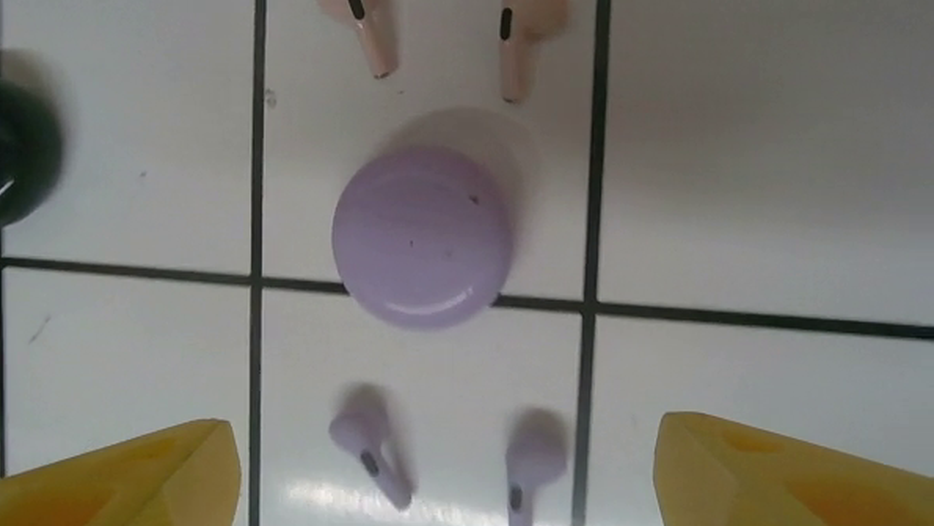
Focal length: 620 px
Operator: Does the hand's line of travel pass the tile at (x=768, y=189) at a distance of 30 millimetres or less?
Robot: No
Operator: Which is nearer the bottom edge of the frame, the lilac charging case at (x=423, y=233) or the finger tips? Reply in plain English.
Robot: The finger tips are closer to the bottom edge than the lilac charging case at (x=423, y=233).
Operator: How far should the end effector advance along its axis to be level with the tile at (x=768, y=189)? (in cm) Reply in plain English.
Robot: Looking down the gripper's axis, the fingertips are behind the tile at (x=768, y=189) by 7 centimetres.
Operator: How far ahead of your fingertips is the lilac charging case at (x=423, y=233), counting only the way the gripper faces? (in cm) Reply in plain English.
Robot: Counting only the direction the gripper points, the lilac charging case at (x=423, y=233) is ahead of the jaw tips by 7 centimetres.
